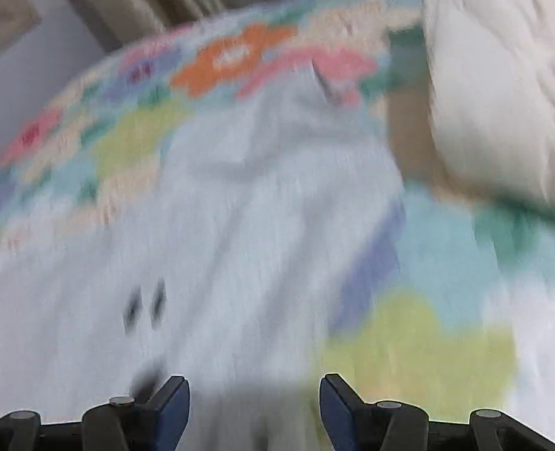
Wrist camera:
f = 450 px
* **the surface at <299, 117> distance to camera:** 16 in.
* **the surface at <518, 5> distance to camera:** 9 in.
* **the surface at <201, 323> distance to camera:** 11 in.
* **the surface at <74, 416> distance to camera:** 10 in.
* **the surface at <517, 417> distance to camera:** 7 in.
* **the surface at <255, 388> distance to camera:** 9 in.
